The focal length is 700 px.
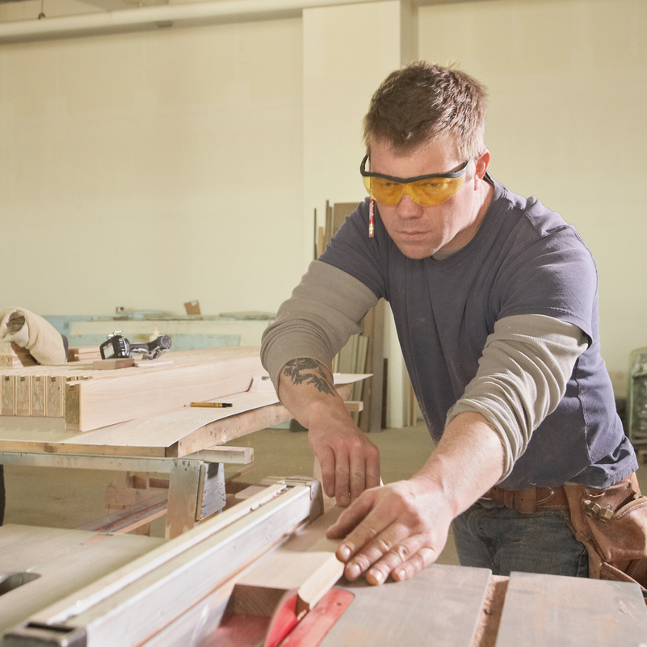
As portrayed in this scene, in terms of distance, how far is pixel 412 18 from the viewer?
254 inches

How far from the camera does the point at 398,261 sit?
170 centimetres

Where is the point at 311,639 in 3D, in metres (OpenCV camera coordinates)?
(-0.01, 0.40, 0.89)

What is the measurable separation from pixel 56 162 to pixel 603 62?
220 inches

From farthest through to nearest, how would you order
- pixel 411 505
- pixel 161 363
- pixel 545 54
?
pixel 545 54
pixel 161 363
pixel 411 505

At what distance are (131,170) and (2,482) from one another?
5.14 meters

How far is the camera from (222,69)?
7.09 metres

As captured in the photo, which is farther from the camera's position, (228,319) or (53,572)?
(228,319)

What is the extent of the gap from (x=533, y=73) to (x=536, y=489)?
547 cm

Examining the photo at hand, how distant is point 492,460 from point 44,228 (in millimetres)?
7503

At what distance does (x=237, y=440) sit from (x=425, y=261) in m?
4.85

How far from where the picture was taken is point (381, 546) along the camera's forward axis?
1.05m

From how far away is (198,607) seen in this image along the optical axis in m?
0.87

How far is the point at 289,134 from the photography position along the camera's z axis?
6904 millimetres

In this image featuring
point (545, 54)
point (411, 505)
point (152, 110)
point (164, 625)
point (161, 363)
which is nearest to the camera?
point (164, 625)

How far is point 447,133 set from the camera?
1.41 meters

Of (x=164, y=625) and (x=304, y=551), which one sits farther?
(x=304, y=551)

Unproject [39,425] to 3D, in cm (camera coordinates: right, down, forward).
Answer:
(-86, 31, 215)

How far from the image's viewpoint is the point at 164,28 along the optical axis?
7.22 m

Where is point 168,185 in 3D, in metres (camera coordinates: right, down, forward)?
(-1.61, -1.44, 7.30)

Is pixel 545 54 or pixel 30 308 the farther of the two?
pixel 30 308

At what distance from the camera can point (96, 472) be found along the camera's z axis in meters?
5.29

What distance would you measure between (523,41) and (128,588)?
6415mm
